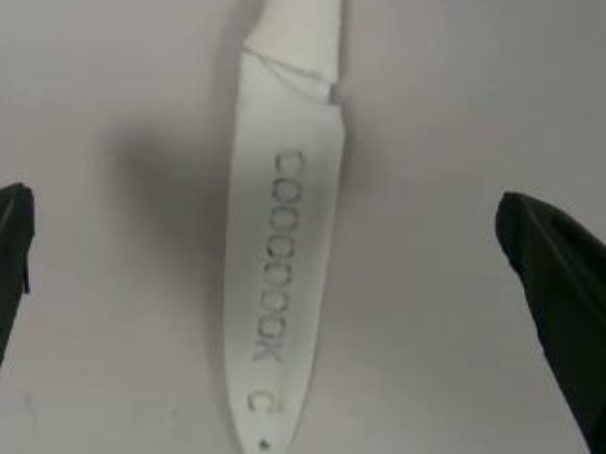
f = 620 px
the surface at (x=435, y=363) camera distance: 8.0 inches
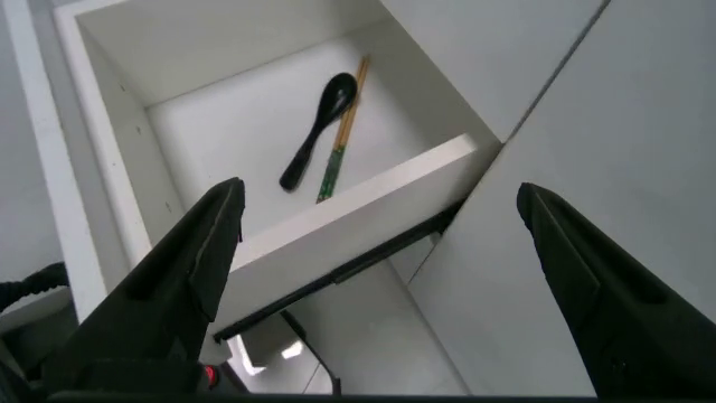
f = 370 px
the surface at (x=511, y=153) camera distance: 9.9 inches
